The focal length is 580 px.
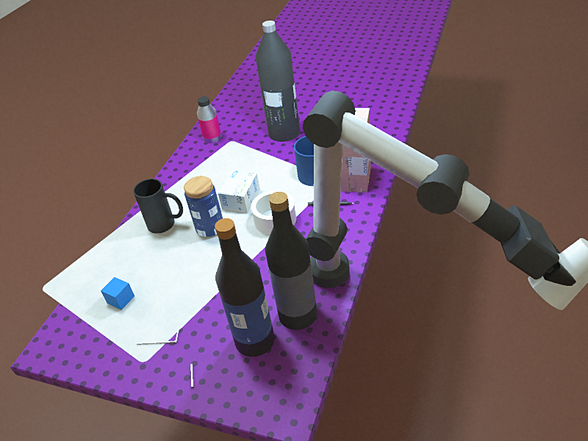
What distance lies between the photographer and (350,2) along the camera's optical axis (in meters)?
2.158

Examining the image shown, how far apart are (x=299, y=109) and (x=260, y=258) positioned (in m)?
0.582

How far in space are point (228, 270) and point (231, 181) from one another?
1.546ft

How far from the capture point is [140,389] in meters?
1.048

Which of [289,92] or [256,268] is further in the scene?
[289,92]

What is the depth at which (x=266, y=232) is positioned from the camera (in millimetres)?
1300

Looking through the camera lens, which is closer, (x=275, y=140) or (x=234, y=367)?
(x=234, y=367)

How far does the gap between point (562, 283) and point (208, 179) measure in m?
0.726

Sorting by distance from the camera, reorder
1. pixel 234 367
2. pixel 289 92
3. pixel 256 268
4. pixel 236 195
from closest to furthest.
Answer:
pixel 256 268, pixel 234 367, pixel 236 195, pixel 289 92

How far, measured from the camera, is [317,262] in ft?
3.799

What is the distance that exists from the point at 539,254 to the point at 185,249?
2.455 ft

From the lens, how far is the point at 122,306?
1.188 meters

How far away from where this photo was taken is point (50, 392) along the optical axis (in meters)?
1.850

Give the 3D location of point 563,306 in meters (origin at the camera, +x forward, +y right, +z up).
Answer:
(0.920, 0.426, -0.135)

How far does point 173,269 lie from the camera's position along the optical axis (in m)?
1.257

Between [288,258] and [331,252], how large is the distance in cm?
14.4

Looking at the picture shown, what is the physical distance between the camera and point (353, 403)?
1707 mm

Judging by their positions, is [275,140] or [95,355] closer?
[95,355]

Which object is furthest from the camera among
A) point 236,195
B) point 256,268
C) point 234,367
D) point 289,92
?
point 289,92

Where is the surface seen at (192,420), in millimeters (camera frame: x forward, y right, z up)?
(1006, -176, -345)

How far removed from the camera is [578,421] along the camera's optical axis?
159.6 cm

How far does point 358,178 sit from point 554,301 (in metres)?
0.553

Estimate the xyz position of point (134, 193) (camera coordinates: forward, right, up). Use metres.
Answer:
(1.285, -0.351, 0.059)
